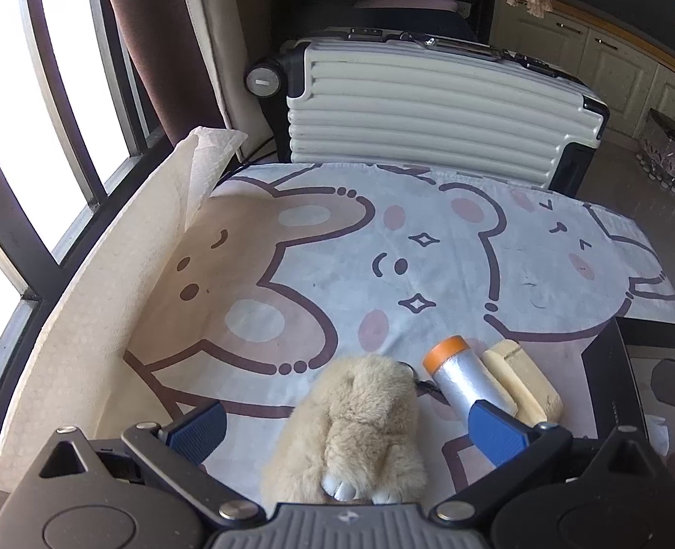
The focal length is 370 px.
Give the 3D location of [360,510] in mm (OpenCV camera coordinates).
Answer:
(4, 42, 56)

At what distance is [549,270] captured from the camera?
0.412 m

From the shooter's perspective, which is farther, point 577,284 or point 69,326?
point 577,284

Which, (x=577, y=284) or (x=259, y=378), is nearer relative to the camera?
(x=259, y=378)

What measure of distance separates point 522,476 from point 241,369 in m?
0.303

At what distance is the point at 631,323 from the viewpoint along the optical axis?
11.03 inches

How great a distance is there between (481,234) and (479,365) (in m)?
0.221

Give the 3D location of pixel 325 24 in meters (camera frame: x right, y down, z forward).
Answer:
(-0.027, -0.506, 0.615)

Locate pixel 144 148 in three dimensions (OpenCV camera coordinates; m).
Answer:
(-0.319, -0.217, 0.527)

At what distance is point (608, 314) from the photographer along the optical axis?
366mm

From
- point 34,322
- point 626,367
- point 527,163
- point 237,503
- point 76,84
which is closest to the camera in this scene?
point 237,503

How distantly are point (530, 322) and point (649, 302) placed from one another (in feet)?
0.758

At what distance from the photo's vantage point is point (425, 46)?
0.451 metres

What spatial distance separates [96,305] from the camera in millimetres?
253

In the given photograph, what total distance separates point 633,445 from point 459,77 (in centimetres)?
49.3

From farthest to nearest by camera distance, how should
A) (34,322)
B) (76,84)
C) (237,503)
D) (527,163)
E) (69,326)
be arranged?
(527,163)
(76,84)
(34,322)
(69,326)
(237,503)

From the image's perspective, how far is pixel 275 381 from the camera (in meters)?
0.322

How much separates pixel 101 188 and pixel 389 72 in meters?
0.430

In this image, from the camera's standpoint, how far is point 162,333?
1.202 ft

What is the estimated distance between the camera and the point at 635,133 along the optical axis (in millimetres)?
1096

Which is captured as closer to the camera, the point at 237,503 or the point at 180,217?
the point at 237,503

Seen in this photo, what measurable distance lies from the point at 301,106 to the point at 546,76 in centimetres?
38.3

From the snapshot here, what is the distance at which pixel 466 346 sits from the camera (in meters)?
0.299
